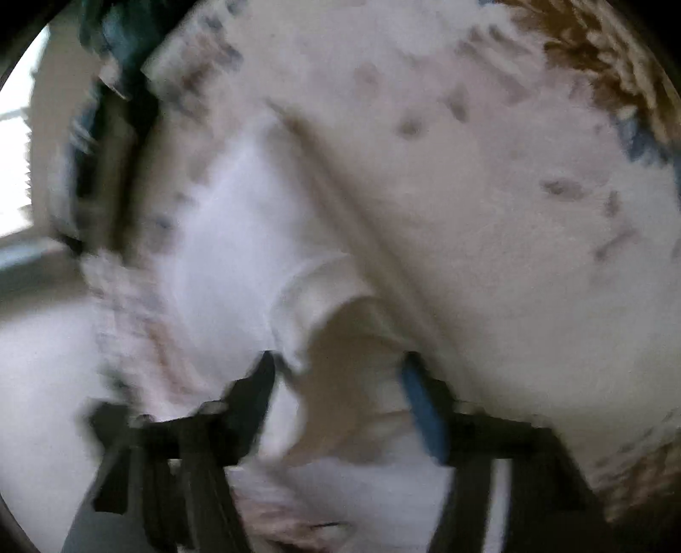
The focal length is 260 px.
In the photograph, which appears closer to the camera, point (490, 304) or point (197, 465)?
point (197, 465)

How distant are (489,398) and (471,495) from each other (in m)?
0.07

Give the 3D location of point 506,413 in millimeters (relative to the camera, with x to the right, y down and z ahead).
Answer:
(82, 60, 96)

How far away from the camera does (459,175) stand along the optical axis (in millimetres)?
97

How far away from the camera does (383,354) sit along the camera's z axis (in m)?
0.12

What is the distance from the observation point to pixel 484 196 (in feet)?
0.30

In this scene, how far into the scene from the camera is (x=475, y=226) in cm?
9.7

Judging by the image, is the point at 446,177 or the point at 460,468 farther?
the point at 446,177

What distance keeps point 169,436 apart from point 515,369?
138mm

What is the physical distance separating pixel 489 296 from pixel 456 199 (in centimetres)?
4.4

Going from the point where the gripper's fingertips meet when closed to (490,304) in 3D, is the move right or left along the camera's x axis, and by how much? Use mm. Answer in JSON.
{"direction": "right", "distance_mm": 64}

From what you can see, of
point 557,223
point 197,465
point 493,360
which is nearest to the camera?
point 197,465

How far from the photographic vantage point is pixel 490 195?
3.58 inches

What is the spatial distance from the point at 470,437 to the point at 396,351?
59 millimetres

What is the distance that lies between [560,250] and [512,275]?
0.03 metres

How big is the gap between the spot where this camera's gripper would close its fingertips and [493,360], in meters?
0.08

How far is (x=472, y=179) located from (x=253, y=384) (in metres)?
0.12

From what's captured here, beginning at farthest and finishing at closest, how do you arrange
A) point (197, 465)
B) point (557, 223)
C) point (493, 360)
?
point (493, 360), point (557, 223), point (197, 465)

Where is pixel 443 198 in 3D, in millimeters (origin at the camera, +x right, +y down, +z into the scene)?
(47, -39, 103)

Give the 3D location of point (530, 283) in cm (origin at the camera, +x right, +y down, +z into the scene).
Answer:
(8.1, -0.2, 8.7)

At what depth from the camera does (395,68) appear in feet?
0.32

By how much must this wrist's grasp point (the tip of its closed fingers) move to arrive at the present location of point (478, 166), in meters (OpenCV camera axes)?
(0.060, -0.089, -0.038)

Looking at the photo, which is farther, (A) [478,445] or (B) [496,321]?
(B) [496,321]

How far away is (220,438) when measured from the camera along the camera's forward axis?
0.218 feet

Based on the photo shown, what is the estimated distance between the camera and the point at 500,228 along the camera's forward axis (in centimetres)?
9.1

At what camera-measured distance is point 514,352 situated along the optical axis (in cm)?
9.3
